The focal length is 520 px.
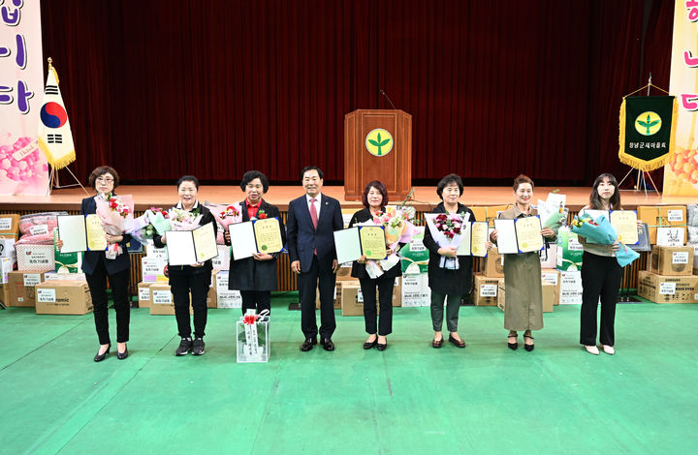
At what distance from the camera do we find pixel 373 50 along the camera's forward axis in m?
9.70

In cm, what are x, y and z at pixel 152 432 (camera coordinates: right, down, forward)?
(-100, 105, 268)

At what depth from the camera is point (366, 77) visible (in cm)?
977

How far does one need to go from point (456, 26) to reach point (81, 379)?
8749mm

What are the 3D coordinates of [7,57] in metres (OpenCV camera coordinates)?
(-4.12, -2.05, 6.31)

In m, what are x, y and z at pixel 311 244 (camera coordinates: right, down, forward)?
(-0.26, 0.12, 3.67)

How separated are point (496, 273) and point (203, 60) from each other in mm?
7036

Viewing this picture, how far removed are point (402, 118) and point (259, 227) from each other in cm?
230

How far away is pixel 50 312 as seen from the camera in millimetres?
4797

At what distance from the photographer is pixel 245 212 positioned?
12.3 feet

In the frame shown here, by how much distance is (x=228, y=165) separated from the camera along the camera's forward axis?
32.7 ft

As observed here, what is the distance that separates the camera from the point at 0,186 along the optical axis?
6.48 m

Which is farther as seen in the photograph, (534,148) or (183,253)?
(534,148)

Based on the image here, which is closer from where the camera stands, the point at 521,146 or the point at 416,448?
the point at 416,448

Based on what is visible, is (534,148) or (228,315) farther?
(534,148)

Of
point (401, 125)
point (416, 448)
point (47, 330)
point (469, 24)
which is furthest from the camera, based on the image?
point (469, 24)

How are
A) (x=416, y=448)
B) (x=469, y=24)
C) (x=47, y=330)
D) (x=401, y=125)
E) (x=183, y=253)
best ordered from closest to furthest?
(x=416, y=448) < (x=183, y=253) < (x=47, y=330) < (x=401, y=125) < (x=469, y=24)

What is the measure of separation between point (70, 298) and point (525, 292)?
12.9 ft

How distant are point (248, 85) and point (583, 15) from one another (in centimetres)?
630

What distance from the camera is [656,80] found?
798 centimetres

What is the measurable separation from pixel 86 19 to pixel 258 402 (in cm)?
808

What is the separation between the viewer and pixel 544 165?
400 inches

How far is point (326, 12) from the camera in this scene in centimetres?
965
